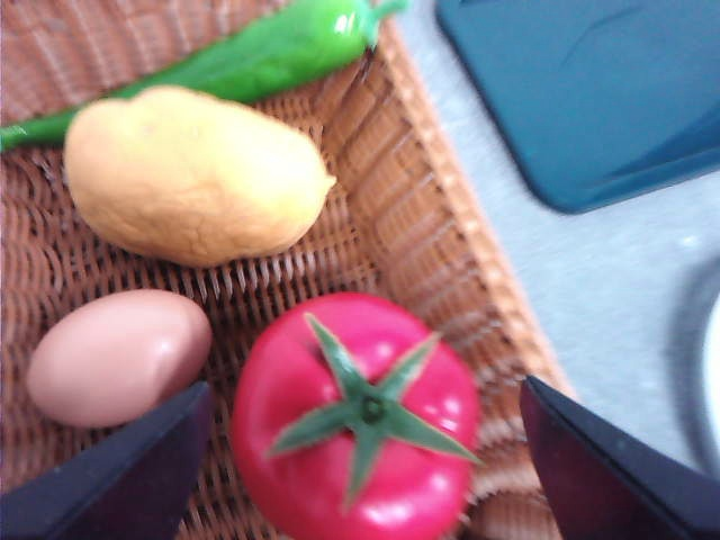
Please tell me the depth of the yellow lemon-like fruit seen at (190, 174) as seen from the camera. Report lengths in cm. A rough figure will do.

Its depth is about 18 cm.

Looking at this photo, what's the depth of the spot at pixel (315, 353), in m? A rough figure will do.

The spot at pixel (315, 353) sits about 0.15 m away.

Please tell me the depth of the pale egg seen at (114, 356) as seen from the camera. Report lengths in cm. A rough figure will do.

17 cm, roughly.

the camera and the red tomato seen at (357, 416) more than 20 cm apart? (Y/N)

N.

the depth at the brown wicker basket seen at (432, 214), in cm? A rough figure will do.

Roughly 20 cm.

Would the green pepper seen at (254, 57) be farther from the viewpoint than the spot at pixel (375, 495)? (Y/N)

Y.

